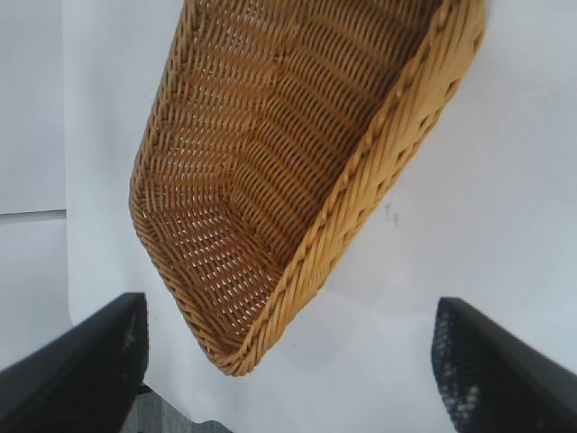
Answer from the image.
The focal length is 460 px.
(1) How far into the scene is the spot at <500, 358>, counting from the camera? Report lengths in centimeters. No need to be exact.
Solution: ~9 centimeters.
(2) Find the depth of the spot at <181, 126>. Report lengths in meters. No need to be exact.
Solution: ~0.34 meters.
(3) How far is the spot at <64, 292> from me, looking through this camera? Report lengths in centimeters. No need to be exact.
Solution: ~74 centimeters.
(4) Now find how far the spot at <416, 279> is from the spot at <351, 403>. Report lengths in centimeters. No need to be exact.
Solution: ~11 centimeters.
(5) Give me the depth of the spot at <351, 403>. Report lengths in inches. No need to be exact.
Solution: ~13 inches.
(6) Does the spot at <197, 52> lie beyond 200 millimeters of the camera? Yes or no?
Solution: Yes.
